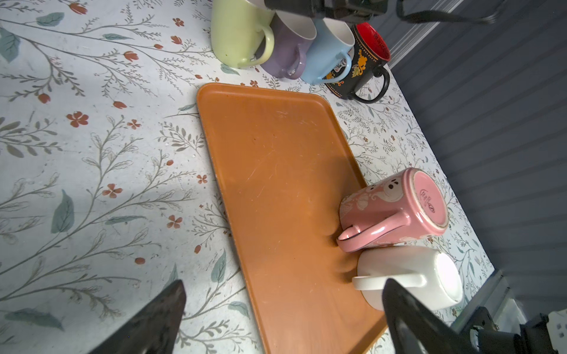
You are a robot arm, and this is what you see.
Relative to the gripper's current aim, how far over and up or down is the blue mug located at column 333, row 42? 9.2cm right and 12.9cm up
Identify the one nearer the gripper fingertips: the pale green mug located at column 241, row 19 or the orange tray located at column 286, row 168. the orange tray
With a tolerance of 4.6cm, is the gripper pointed at the lilac mug located at column 292, row 54? no
To center the gripper on the white mug located at column 420, row 267, go left or right? right
Forward gap along the gripper's pointing direction between gripper tips and the blue mug located at column 333, row 42? about 34.7cm
